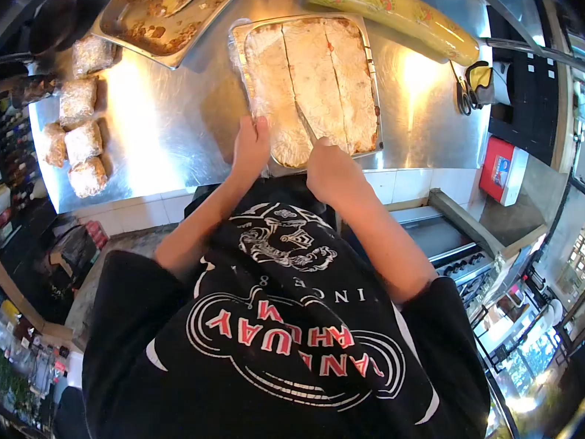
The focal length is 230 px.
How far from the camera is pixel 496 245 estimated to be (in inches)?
41.85

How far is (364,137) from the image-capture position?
45.5 centimetres

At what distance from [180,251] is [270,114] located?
29.2 centimetres

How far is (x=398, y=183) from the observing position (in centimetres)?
152.0

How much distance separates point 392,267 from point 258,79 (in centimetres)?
37.9

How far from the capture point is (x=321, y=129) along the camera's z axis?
439mm

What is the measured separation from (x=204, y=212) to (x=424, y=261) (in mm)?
333

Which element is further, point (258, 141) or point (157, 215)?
point (157, 215)

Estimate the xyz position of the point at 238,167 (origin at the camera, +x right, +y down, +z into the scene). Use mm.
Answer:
(-89, -86, 366)

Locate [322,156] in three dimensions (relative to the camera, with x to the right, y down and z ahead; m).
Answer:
(0.040, -0.084, 0.296)

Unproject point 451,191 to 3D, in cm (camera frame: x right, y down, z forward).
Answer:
(148.0, -25.9, 173.7)

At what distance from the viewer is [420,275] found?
0.260m

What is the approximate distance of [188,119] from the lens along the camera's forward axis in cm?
44.5

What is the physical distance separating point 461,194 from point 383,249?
2.169 meters

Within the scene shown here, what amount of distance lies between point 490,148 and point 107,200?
2.670 m

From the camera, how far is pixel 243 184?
1.214 feet

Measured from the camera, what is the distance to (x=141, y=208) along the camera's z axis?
1254mm

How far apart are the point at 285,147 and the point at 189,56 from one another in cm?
30.2

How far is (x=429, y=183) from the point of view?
1.639 meters

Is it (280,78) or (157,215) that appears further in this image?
(157,215)
